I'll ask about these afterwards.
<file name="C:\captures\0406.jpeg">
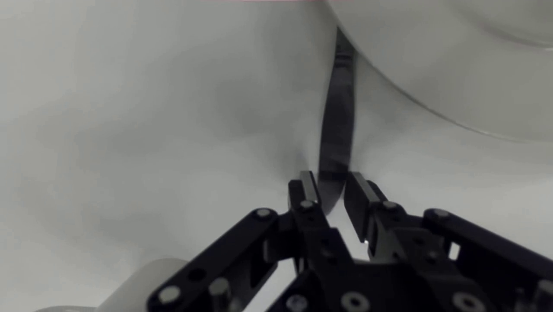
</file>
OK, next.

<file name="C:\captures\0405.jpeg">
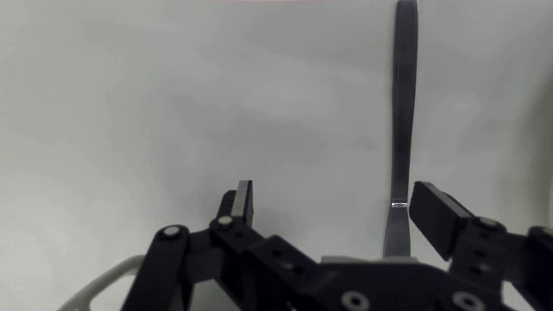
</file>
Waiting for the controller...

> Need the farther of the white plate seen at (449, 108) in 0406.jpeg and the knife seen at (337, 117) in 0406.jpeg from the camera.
the knife
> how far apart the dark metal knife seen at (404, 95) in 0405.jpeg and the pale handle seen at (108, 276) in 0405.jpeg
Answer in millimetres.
around 178 millimeters
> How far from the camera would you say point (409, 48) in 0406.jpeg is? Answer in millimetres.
around 126 millimeters
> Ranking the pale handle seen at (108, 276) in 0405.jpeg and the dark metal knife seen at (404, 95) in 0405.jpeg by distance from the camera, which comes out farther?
the dark metal knife
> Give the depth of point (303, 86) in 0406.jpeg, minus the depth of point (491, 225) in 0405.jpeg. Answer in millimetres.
46 millimeters
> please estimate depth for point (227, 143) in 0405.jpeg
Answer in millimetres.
around 180 millimeters
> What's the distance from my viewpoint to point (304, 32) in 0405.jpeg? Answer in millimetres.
around 161 millimeters
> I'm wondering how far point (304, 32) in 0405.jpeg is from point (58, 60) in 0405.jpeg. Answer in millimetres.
around 144 millimeters
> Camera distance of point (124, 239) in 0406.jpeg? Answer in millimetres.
around 193 millimeters
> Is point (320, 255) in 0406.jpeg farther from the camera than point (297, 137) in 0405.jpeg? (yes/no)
no
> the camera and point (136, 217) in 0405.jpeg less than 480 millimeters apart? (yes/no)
yes
